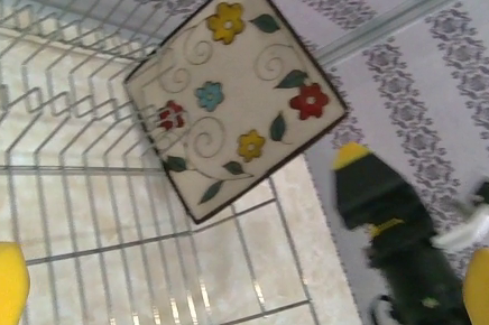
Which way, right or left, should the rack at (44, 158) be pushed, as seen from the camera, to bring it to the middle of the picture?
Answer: right
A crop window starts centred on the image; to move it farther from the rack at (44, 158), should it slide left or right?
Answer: right
